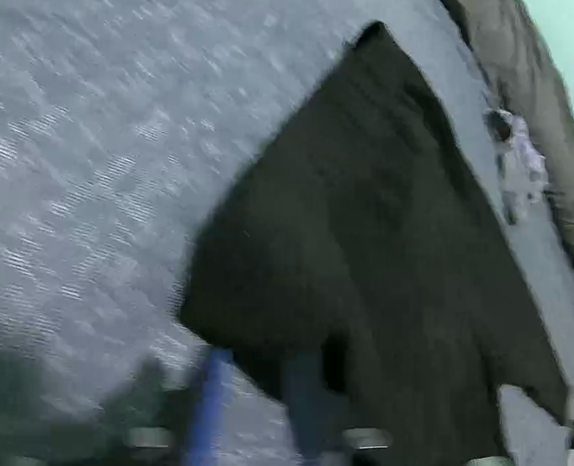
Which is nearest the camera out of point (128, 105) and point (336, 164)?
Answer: point (128, 105)
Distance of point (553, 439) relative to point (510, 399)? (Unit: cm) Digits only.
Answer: 38.5
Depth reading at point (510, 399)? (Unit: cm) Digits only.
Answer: 46.1
